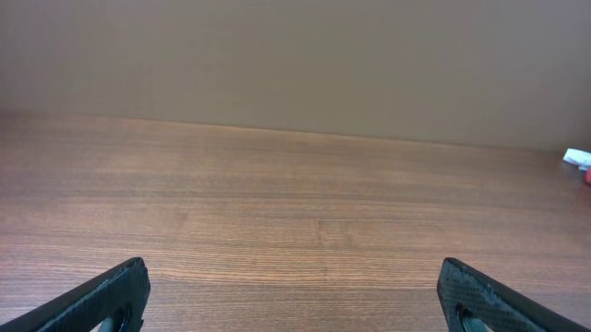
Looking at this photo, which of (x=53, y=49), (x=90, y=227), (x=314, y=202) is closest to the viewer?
(x=90, y=227)

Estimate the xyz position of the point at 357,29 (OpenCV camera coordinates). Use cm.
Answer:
(11.1, -24.5, 53.3)

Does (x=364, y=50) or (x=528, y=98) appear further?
(x=528, y=98)

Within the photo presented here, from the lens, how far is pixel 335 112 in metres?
0.614

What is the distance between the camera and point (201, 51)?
1.753ft

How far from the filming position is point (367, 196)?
0.445 m

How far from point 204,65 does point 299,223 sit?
354 millimetres

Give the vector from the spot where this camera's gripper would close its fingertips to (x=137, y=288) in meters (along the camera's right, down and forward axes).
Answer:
(-0.047, 0.003, -0.006)

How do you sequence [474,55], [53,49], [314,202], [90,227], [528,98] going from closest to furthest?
[90,227] → [314,202] → [53,49] → [474,55] → [528,98]

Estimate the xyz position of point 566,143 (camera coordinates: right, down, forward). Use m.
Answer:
(0.635, -0.055, 0.696)

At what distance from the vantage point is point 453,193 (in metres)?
0.485

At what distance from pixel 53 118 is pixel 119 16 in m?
0.231

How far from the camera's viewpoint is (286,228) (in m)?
0.366

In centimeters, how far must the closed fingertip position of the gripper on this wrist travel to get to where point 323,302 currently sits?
21.2

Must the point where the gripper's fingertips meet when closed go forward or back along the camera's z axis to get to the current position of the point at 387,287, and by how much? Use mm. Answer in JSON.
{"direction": "forward", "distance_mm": 211}

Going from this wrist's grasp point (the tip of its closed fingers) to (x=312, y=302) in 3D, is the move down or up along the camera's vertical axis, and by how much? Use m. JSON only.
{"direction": "down", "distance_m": 0.095}

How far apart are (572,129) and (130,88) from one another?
3.121ft

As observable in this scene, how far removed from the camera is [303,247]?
0.342 meters

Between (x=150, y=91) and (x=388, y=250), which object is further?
(x=150, y=91)

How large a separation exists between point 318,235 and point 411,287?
11.5 cm

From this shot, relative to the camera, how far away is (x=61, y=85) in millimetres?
547

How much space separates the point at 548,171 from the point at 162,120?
2.573 ft

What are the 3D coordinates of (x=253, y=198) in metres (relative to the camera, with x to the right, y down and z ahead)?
(-0.058, 0.044, 0.411)

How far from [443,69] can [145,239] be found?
0.587 meters

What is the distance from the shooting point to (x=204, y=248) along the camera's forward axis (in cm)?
32.3

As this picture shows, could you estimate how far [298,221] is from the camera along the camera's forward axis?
1.244 feet

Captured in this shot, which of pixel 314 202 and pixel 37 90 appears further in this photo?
pixel 37 90
